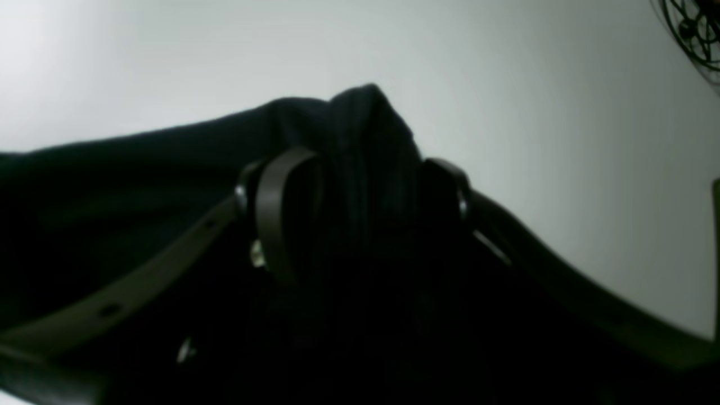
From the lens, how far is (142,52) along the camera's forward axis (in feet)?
0.430

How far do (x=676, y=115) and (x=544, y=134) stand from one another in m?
0.119

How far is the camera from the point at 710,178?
0.210 metres

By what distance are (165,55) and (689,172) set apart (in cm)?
31.9

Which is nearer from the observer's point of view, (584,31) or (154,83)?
(154,83)

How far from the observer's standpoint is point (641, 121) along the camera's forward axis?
201 millimetres

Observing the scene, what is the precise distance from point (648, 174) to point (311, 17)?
0.226m

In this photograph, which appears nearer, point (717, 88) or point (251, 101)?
point (251, 101)

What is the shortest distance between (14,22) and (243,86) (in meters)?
0.091

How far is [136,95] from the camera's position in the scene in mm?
128

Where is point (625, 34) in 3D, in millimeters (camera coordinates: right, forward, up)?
(183, 209, 116)

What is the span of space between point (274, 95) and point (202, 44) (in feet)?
0.127

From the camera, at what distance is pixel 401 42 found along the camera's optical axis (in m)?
0.164

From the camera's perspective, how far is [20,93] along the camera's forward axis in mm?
117

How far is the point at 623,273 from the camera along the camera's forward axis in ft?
0.590

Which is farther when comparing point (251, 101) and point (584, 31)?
point (584, 31)

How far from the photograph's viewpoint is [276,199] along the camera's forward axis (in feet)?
0.264

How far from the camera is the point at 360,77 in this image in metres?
0.155

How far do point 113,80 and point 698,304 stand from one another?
34.4cm

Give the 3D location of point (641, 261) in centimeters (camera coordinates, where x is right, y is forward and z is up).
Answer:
(17.0, 18.4, -3.5)

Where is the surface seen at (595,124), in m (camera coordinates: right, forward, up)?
(0.146, 0.190, 0.049)
